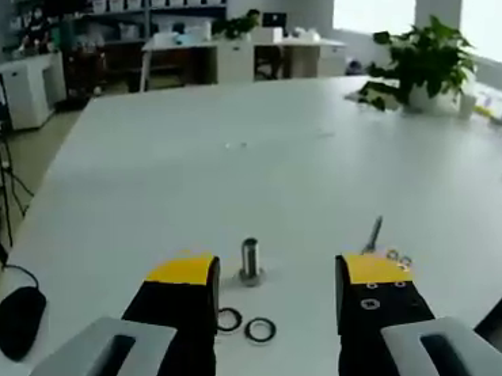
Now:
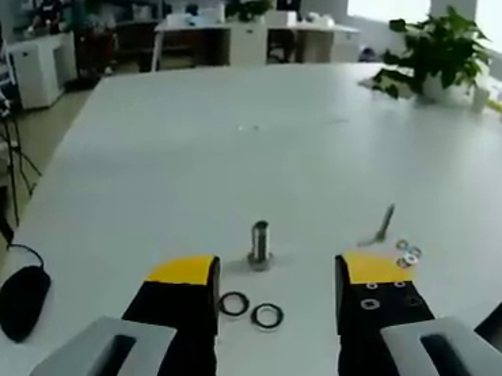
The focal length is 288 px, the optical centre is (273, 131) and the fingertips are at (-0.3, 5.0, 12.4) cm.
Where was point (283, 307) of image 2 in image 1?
[275, 321]
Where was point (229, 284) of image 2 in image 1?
[223, 299]
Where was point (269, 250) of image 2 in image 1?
[259, 266]
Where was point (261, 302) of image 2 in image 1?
[253, 316]
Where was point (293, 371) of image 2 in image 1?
out of view
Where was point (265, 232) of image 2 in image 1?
[254, 249]
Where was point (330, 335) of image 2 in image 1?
[329, 339]
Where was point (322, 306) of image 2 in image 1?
[318, 314]
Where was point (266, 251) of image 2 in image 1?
[257, 267]
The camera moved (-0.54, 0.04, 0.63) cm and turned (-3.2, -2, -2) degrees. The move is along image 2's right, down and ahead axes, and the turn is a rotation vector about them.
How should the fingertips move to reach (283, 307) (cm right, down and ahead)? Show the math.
Match in image 1: (275, 321)
Lens distortion: too large to triangulate
Depth ≈ 27.0 cm
Right of the camera ≈ 1.0 cm
Down from the camera ≈ 19.1 cm
Offset = (right, down, depth) - fingertips = (1.0, 19.1, 27.0) - (-0.3, 5.0, 12.4) = (1.3, 14.1, 14.6) cm
Is that point where the fingertips would close? no
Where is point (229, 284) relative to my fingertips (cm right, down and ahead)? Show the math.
Match in image 1: (223, 299)
Lens distortion: too large to triangulate
Depth ≈ 29.3 cm
Right of the camera ≈ -5.0 cm
Down from the camera ≈ 17.5 cm
Offset = (right, down, depth) - fingertips = (-5.0, 17.5, 29.3) - (-0.3, 5.0, 12.4) = (-4.7, 12.5, 16.9) cm
Is that point where the fingertips would close? no
